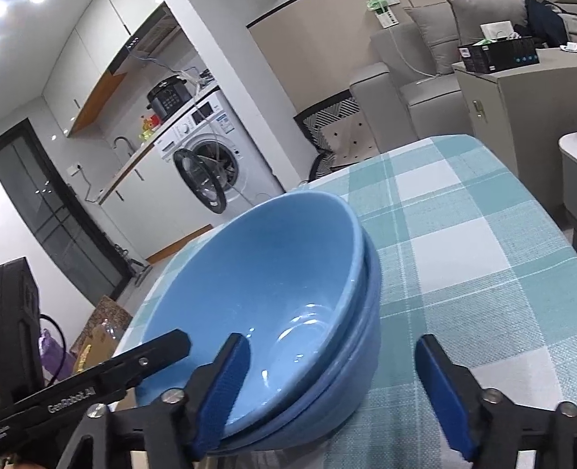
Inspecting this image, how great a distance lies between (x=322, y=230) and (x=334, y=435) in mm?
133

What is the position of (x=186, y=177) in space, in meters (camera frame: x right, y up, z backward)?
(-0.660, 0.373, -1.750)

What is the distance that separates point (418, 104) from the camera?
100.4 cm

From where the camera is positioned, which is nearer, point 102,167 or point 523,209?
point 523,209

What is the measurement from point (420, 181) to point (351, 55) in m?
1.684

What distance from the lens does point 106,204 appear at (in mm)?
2328

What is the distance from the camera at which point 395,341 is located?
0.594 ft

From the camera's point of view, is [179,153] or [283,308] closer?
[283,308]

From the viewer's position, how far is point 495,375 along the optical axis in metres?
0.118

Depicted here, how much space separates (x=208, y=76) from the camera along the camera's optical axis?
4.936 ft

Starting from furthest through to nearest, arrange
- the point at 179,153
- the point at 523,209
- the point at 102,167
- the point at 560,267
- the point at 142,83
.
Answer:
the point at 102,167, the point at 142,83, the point at 179,153, the point at 523,209, the point at 560,267

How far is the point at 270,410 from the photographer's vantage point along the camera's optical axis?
0.269 ft

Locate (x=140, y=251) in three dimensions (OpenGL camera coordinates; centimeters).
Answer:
(-151.7, -13.1, -263.5)

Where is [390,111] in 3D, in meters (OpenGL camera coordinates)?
(0.402, 0.525, -1.069)

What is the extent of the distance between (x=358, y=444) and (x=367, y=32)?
1.980 m

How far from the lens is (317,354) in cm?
8.7

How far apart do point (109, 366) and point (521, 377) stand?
0.227 m

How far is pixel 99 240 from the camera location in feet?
7.572

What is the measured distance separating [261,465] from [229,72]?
5.349 ft

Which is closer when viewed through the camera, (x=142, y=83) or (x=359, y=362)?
(x=359, y=362)

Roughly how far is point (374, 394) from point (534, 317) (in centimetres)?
11.9

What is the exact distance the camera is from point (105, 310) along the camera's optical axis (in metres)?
1.584

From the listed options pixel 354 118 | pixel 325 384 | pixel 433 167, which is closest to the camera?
pixel 325 384
